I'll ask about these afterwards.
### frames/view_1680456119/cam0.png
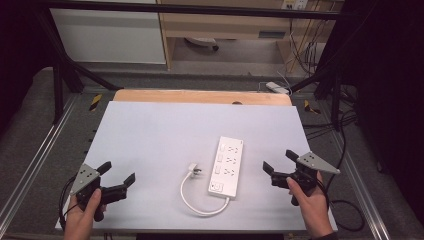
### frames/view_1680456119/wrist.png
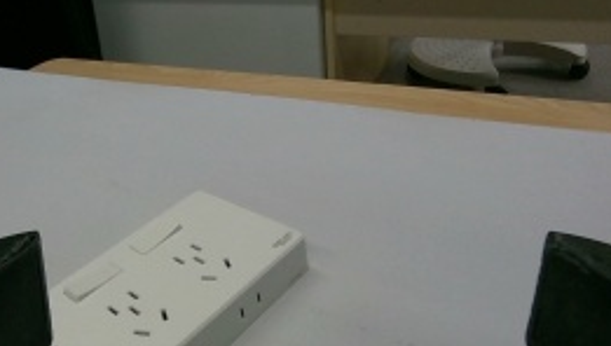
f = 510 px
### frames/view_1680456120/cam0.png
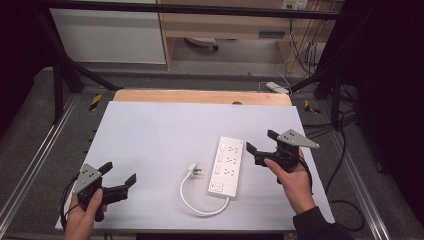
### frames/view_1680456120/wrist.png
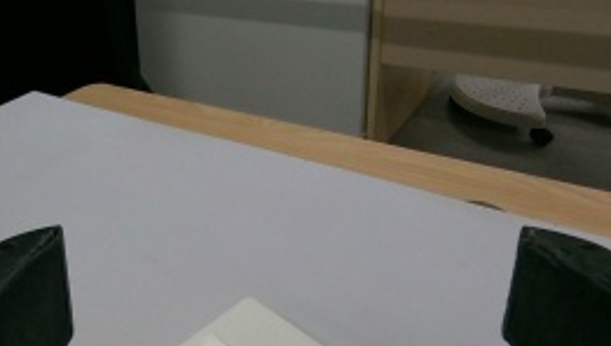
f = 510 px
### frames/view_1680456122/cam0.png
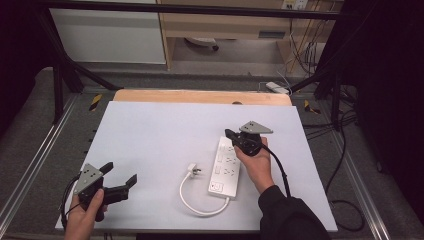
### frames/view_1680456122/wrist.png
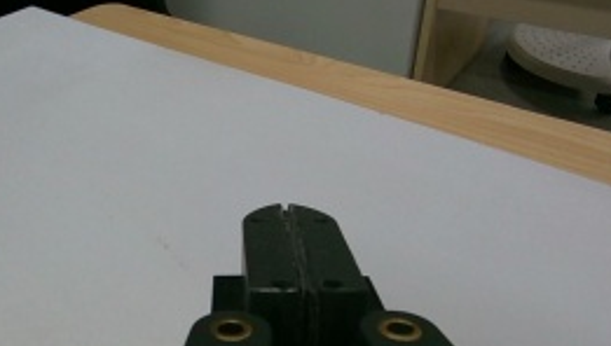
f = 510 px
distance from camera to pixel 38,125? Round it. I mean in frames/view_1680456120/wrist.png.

About 22 inches.

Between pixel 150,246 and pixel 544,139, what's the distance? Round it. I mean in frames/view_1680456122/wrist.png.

About 11 inches.

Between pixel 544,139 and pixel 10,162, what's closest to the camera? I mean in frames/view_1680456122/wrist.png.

Pixel 10,162.

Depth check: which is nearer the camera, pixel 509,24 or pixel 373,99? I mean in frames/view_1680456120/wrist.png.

Pixel 509,24.

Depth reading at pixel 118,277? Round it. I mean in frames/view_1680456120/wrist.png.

About 13 inches.

